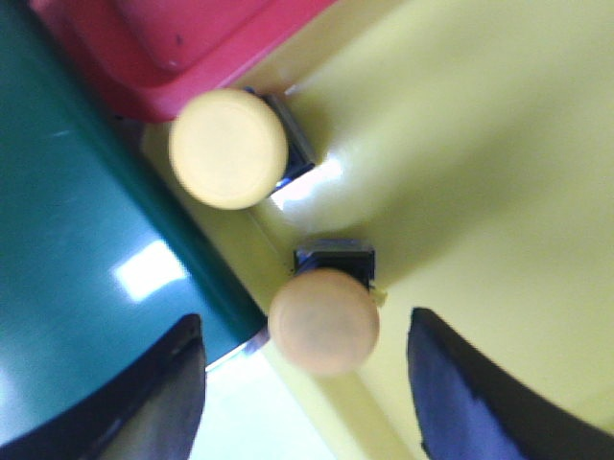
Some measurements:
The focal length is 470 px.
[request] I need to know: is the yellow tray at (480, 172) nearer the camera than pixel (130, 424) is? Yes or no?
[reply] No.
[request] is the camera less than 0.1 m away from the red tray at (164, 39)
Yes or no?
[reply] No.
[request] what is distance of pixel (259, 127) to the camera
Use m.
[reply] About 0.150 m.
